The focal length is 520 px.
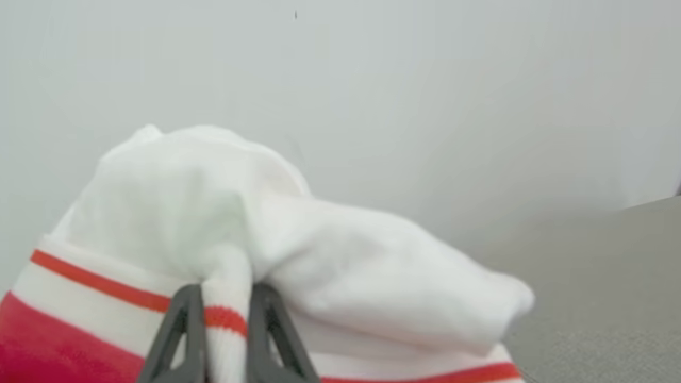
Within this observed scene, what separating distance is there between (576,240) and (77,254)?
0.718m

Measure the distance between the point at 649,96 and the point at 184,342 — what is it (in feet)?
4.807

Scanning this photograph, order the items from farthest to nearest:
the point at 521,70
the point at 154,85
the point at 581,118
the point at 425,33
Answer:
1. the point at 581,118
2. the point at 521,70
3. the point at 425,33
4. the point at 154,85

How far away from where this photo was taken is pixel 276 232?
10.0 cm

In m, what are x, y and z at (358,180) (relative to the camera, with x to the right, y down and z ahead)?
(0.025, -0.017, 0.880)

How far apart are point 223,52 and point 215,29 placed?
0.030m

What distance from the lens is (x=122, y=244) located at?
110mm

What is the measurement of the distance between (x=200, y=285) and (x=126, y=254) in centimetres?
2.5

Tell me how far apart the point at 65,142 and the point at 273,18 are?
0.301 metres

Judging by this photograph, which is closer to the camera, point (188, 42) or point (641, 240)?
point (188, 42)

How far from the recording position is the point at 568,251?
0.712 m

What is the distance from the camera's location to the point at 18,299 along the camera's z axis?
0.353 feet

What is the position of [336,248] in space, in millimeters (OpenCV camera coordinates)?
(-1, 11, 100)

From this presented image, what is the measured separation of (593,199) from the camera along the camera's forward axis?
4.610 feet

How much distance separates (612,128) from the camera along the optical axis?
1.313 m

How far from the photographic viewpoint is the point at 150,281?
107mm

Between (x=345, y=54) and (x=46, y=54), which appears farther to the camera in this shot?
(x=345, y=54)

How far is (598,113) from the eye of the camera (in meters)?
1.253

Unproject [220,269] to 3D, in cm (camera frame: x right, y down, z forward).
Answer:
(-2.3, 1.5, 9.7)

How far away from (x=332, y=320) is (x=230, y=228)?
0.027 m

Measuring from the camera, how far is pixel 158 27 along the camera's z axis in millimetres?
587

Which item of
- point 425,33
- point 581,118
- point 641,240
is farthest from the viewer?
point 581,118

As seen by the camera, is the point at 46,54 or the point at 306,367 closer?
the point at 306,367
